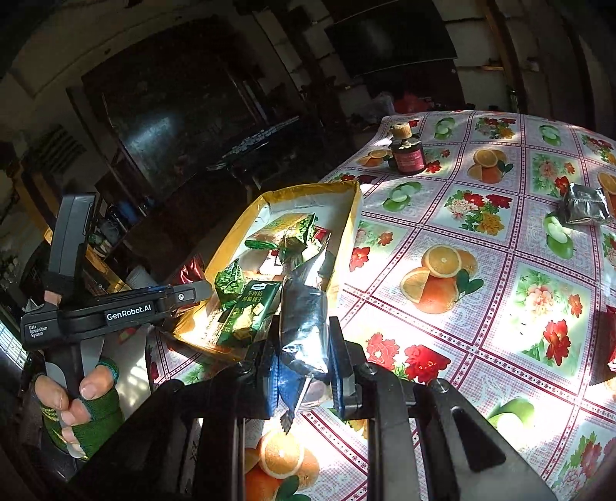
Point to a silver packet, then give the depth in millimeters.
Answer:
[302, 320], 110 millimeters

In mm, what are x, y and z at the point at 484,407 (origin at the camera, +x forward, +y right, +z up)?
(109, 130, -106)

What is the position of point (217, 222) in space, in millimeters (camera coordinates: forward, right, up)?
(2818, -1105, 482)

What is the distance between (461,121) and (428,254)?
0.366 m

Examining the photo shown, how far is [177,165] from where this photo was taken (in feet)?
7.970

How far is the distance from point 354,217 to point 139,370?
2.151 meters

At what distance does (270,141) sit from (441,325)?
5.807 ft

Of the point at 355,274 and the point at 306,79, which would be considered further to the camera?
the point at 306,79

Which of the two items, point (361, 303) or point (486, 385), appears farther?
point (361, 303)

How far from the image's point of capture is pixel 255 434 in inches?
6.69

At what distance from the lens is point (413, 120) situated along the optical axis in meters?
0.472

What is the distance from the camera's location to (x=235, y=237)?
36.7cm

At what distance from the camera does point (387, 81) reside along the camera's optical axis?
1.812 metres

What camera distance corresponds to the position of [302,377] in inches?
3.48

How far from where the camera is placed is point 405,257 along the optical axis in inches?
9.87

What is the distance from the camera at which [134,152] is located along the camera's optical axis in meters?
2.037

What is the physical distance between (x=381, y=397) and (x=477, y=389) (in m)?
0.132

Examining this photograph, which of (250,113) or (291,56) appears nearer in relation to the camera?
(291,56)
